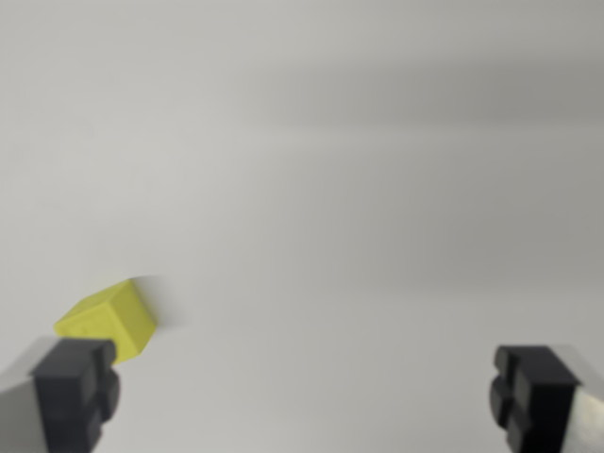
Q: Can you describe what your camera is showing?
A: A yellow block sits on a plain light grey surface, with the two dark tips of my gripper visible at the bottom corners.
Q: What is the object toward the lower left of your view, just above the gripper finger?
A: A yellow block
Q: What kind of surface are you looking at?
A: A plain, light grey surface
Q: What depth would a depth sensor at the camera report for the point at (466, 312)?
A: Approximately 46.0 cm.
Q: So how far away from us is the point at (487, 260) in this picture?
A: Approximately 44.6 cm.
